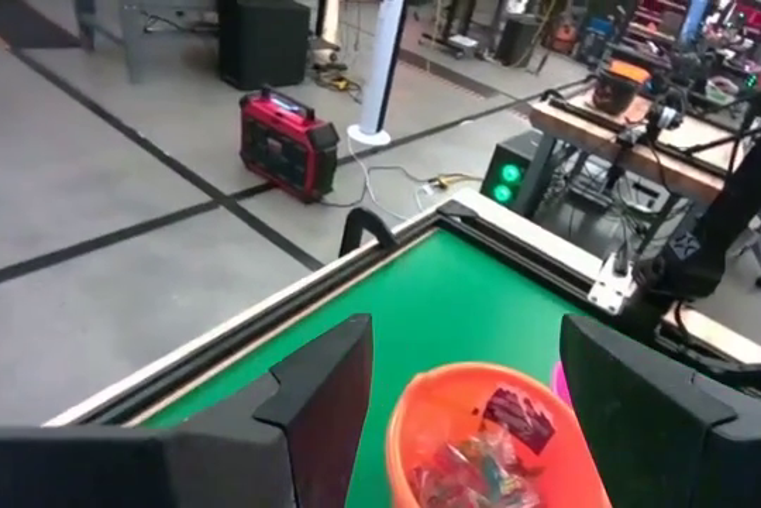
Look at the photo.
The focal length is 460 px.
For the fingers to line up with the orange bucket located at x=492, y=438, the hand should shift 4.2cm to the right.
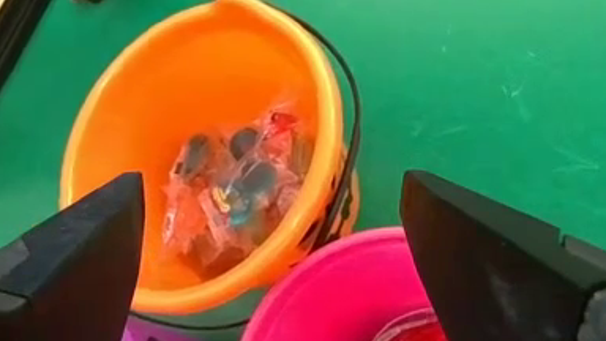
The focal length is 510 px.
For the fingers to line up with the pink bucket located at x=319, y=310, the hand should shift 3.0cm to the right.
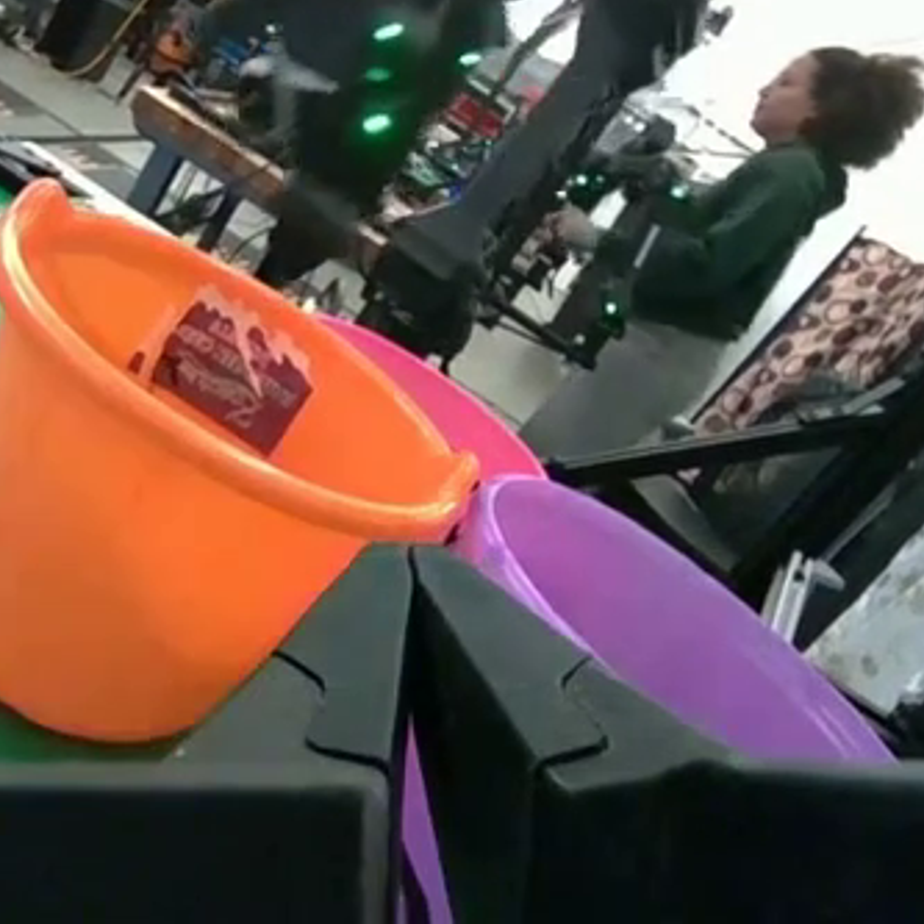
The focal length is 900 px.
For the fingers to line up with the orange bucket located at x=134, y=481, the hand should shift 6.1cm to the left.
